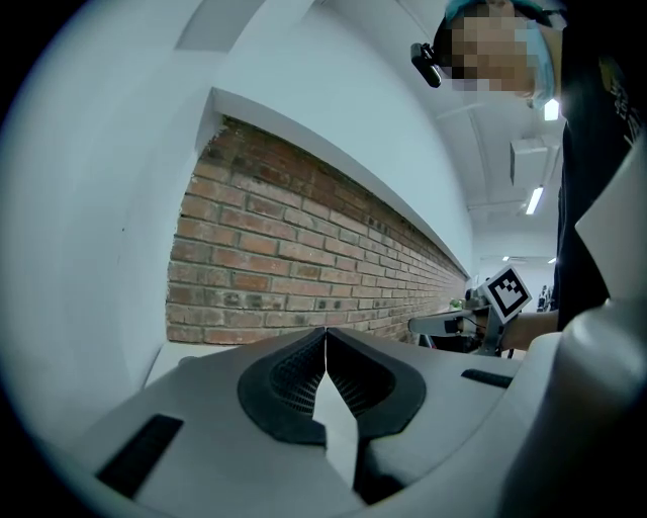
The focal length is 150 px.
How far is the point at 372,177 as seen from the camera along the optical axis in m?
0.55

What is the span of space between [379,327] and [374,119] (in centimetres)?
107.2

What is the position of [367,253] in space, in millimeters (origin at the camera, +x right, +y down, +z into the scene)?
(214, -9, 732)

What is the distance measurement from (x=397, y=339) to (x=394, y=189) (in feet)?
3.29

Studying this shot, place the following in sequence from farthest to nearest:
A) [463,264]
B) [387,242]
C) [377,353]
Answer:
1. [463,264]
2. [387,242]
3. [377,353]

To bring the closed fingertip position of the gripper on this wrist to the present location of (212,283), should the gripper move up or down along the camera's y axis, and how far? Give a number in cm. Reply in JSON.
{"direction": "down", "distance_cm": 2.6}

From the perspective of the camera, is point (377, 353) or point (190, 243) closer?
point (377, 353)

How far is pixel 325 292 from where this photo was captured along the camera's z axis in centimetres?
58.8

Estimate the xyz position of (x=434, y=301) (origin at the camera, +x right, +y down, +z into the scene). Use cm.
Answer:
(122.1, 51.8, 144.3)

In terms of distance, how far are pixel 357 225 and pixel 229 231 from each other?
0.52 meters

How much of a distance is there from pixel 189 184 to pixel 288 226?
325mm

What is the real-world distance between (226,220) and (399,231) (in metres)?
0.93

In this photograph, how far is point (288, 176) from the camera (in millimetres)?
491

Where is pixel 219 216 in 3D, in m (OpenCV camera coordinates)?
(-0.292, -0.111, 0.376)

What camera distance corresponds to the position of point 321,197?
57.4cm

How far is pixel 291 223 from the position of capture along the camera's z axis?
0.50 metres

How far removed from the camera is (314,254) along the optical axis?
1.839 feet

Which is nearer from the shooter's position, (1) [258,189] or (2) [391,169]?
(1) [258,189]

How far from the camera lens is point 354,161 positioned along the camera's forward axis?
474mm

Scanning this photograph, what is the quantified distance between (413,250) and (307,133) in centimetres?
104.5

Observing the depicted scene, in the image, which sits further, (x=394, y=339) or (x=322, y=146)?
(x=394, y=339)

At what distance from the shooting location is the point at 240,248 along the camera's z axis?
0.41 metres

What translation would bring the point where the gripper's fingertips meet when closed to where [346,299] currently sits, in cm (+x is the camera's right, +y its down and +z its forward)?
(9.1, 14.4, 54.6)

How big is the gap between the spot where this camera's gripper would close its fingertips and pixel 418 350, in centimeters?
6.1

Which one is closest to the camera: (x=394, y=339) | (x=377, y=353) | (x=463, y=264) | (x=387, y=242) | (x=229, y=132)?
(x=377, y=353)

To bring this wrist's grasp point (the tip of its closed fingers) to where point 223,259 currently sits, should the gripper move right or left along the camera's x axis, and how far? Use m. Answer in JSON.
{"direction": "left", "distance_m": 0.289}

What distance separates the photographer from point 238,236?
40.8 cm
